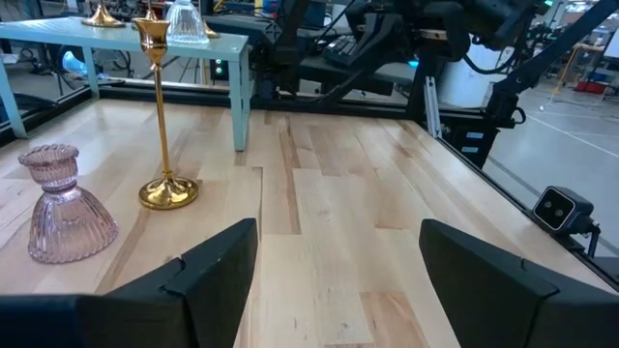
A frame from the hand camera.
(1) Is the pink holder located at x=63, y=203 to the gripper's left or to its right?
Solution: left
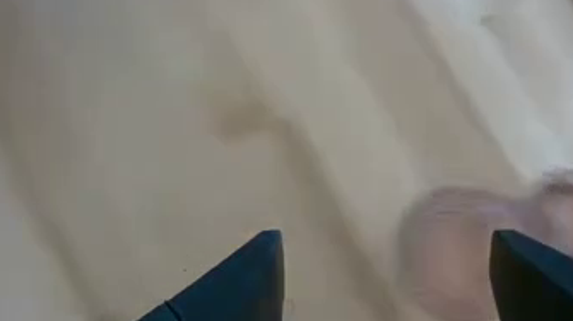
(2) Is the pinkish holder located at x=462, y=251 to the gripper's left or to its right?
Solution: right
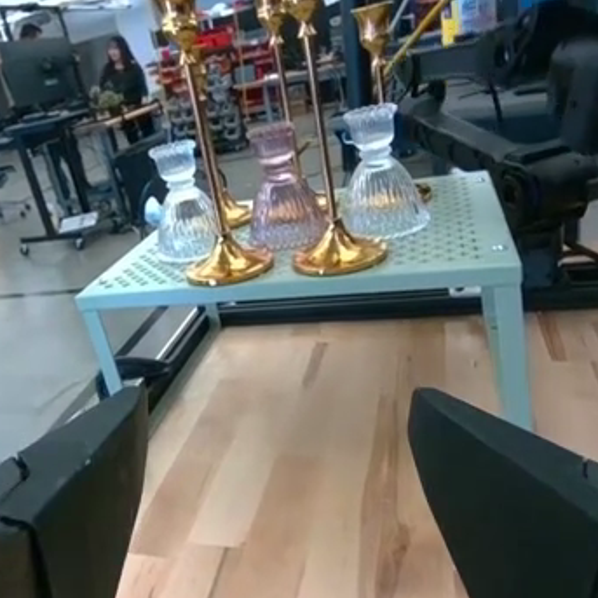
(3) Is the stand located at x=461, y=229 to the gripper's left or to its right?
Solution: right
